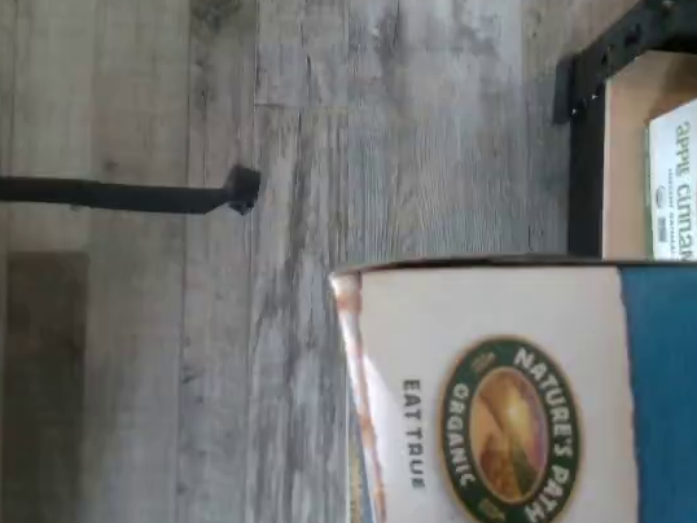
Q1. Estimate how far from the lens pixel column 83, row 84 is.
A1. about 57 cm

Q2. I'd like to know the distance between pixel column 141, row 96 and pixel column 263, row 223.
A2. about 13 cm

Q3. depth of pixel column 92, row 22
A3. about 57 cm

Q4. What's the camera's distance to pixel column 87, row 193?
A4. about 56 cm

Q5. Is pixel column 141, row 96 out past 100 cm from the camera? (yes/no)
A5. no

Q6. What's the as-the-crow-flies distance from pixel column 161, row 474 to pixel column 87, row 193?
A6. about 21 cm

